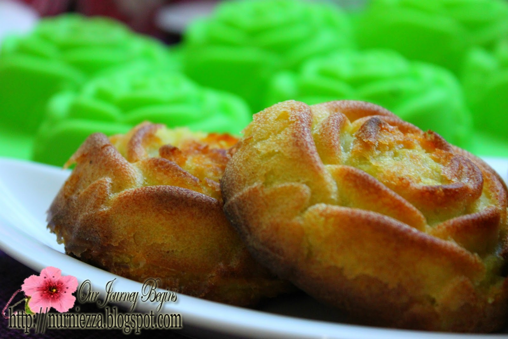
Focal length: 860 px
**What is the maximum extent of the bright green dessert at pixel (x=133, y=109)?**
2.7 inches.

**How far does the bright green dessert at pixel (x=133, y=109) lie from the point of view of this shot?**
11.3 inches.

